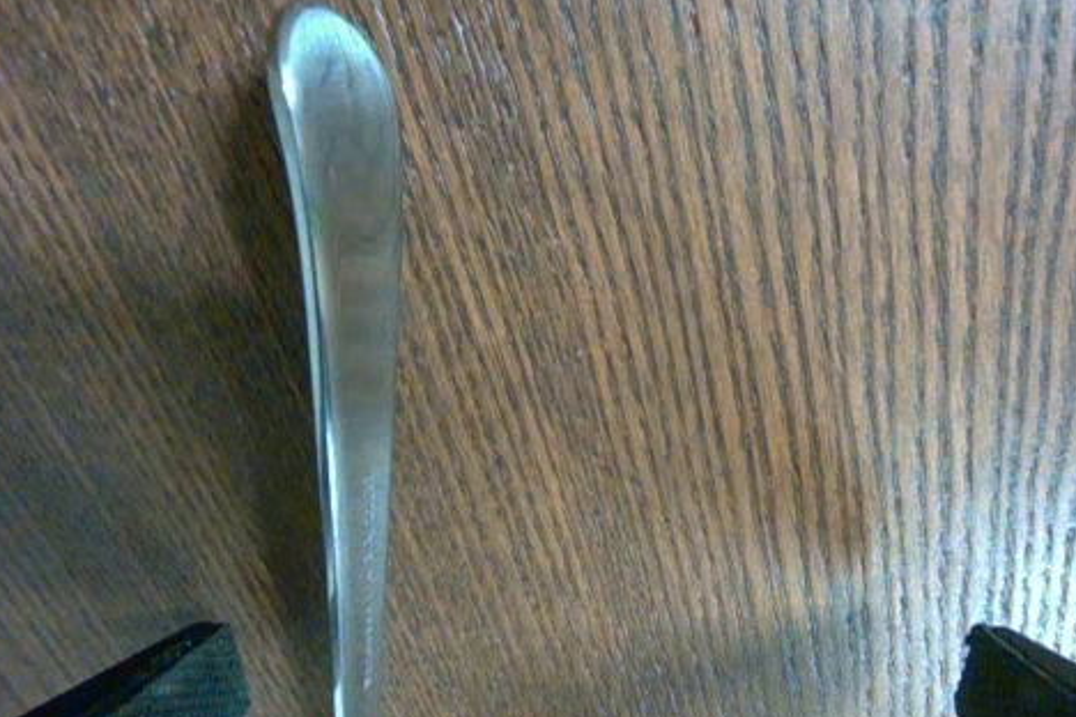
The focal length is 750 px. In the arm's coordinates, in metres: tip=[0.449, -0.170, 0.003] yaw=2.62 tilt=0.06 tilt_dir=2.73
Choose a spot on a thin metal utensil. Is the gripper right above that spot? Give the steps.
Thin metal utensil: pixel (329, 81)
Where the gripper would land: (585, 609)
Gap right in the image ≈ -0.024 m
Gap up in the image ≈ 0.068 m
Image right, in the arm's axes = (cos(yaw), sin(yaw)) = (cos(2.62), sin(2.62)) = (-0.867, 0.498)
Image up, in the arm's axes = (-sin(yaw), cos(yaw)) = (-0.498, -0.867)
Move = gap right * image right + gap up * image up = -0.024 * (-0.867, 0.498) + 0.068 * (-0.498, -0.867) = (-0.013, -0.071) m
New position = tip + move = (0.449, -0.170) + (-0.013, -0.071) = (0.436, -0.241) m
Length of the move = sqrt((-0.013)^2 + (-0.071)^2) = 0.072 m
Lined up (within 0.02 m)? 0.072 >= 0.02, so no
